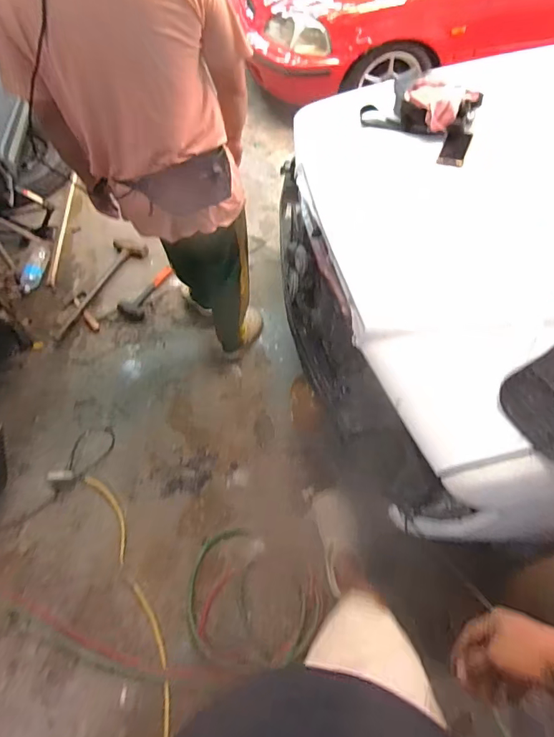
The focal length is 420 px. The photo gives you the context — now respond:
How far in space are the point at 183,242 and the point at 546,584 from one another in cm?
124.9

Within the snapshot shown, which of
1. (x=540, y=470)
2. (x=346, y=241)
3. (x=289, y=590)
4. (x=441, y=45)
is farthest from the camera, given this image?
(x=441, y=45)

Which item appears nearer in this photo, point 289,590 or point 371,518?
point 371,518

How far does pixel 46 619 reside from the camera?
1375 mm

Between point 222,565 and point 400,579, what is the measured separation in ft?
1.936

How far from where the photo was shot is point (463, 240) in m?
1.002

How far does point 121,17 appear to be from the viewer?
771mm

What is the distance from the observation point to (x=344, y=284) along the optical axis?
1015mm

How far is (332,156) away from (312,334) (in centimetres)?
56.4

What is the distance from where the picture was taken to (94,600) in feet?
4.363

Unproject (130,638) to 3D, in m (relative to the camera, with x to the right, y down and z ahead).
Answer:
(-0.401, 0.737, 1.336)

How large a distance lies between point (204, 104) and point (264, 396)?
1055 mm

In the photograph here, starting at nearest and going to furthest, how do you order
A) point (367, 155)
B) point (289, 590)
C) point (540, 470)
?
1. point (540, 470)
2. point (367, 155)
3. point (289, 590)

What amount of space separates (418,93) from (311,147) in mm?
360

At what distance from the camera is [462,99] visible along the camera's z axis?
1.094m

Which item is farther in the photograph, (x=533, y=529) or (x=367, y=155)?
(x=367, y=155)

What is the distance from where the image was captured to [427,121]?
114.3 cm

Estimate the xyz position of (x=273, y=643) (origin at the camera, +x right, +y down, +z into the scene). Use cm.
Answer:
(-0.2, 75.7, 131.2)

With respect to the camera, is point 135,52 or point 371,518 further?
point 371,518

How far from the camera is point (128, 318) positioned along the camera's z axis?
6.228 feet

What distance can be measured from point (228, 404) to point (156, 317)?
0.552 metres

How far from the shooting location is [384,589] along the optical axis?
1097 millimetres

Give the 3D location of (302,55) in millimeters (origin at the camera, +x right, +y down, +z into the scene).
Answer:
(139, -1769, 2155)
